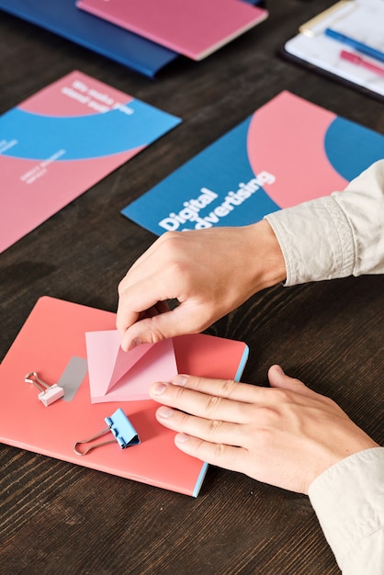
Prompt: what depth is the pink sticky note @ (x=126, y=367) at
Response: 0.845 meters.

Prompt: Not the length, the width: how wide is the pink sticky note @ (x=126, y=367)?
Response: 0.075 meters.

